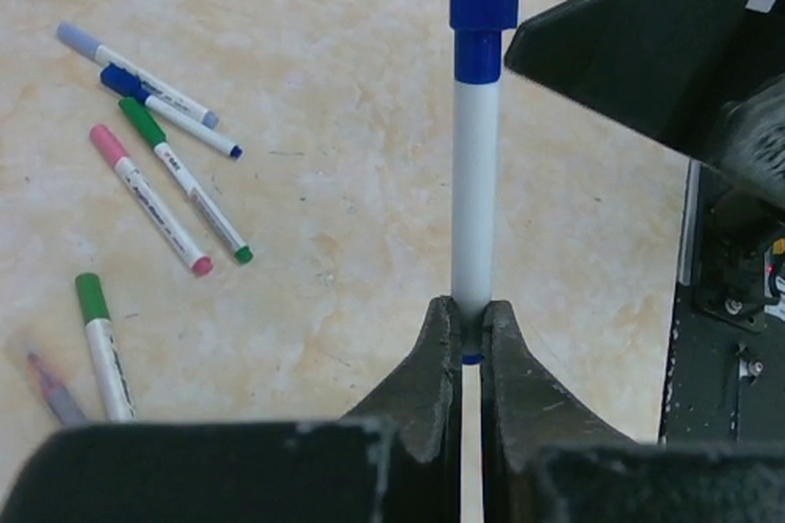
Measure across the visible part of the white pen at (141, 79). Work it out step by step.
Physical size: about 12.6 cm
Endpoints: (59, 28), (215, 126)
Size in pixels = sqrt((215 - 59)^2 + (126 - 28)^2) = 184 px
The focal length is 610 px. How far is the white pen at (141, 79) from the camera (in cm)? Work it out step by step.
Distance from the camera = focal length * physical size / size in pixels = 610 * 12.6 / 184 = 41.8 cm
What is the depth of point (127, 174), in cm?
38.9
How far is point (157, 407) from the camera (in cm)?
34.4
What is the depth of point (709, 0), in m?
0.177
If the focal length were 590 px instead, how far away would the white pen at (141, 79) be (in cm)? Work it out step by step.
Distance from the camera = focal length * physical size / size in pixels = 590 * 12.6 / 184 = 40.4 cm
